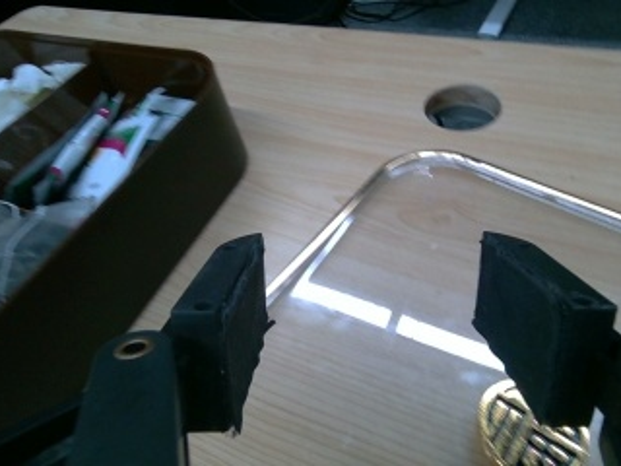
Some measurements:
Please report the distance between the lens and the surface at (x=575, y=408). About 0.070 meters.
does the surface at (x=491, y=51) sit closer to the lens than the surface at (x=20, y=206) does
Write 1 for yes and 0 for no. 0
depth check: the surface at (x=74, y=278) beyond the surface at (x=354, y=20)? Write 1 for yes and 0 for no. 0
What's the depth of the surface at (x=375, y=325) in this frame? The surface at (x=375, y=325) sits about 0.194 meters away.
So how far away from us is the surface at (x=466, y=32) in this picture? Roughly 1.492 meters.
